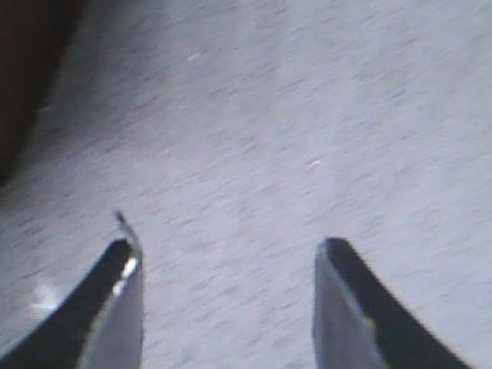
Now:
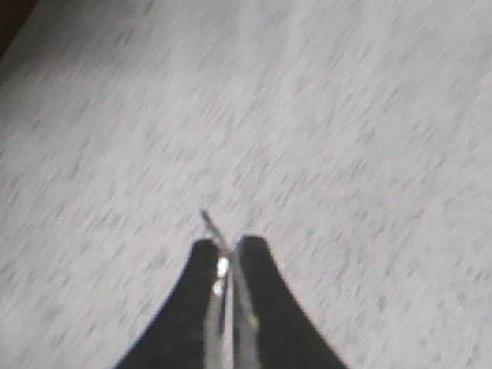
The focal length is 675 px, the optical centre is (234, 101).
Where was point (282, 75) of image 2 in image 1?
[294, 153]
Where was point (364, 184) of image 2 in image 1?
hidden
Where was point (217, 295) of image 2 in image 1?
on the gripper
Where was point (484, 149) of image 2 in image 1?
[477, 238]
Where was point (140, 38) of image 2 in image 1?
[160, 110]
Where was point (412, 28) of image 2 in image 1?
[418, 97]
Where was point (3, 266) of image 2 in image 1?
hidden
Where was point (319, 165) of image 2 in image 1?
hidden
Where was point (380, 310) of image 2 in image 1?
out of view
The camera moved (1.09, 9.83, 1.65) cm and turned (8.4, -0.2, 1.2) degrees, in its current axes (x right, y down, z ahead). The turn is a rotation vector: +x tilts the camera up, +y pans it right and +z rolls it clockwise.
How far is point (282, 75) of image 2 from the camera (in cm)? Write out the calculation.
Match in image 1: (294, 153)
Lens distortion: small
With the camera's turn undone = (294, 153) rotated by (-8.4, 0.2, -1.2) degrees = (300, 253)
Parallax in y = 253 − 75 = 178 px
Pixels from centre = 253 − 101 = 152 px
Depth = (focal length × move down − pixels from centre × move ahead) ÷ parallax = (675 × 9.83 − 152 × 1.65) ÷ 178 = (6635.25 − 250.8) ÷ 178 = 6384.45 ÷ 178 = 35.9 cm
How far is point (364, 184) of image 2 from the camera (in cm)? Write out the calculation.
Match in image 1: hidden, so can't triangulate
Estimated depth ≈ 31.1 cm
